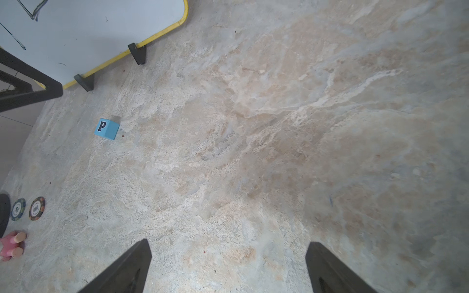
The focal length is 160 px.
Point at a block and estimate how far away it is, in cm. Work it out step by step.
Location: (108, 127)
Edge pixels: (97, 125), (116, 132)
Span in pixels = √((116 − 97)² + (132 − 125)²) = 20 px
Real span ≈ 3.5 cm
Distance = focal length × real span / span in pixels = 160 × 3.5 / 20 = 28.0 cm
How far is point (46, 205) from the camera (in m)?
0.32
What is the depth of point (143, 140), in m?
0.28
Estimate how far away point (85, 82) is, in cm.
35.1
